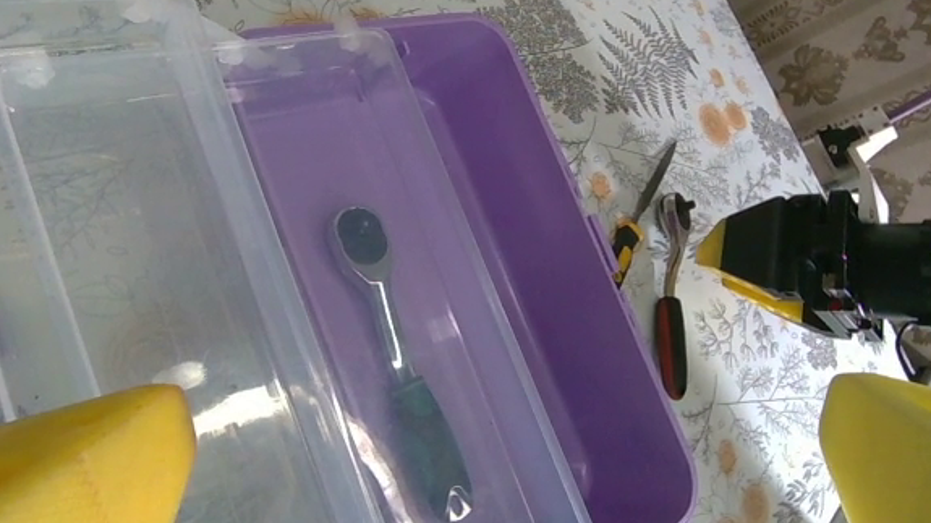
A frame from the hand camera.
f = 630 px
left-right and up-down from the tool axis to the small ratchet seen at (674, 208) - right 128 millimeters, down 146 millimeters
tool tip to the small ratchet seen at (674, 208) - 387 millimeters
